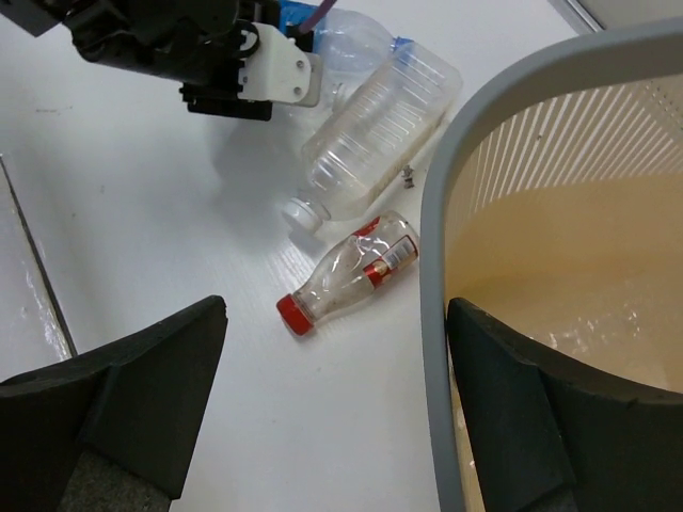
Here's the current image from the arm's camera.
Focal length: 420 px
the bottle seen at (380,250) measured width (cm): 5.5
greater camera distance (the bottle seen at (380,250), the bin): bottle
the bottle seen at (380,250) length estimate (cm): 14.8
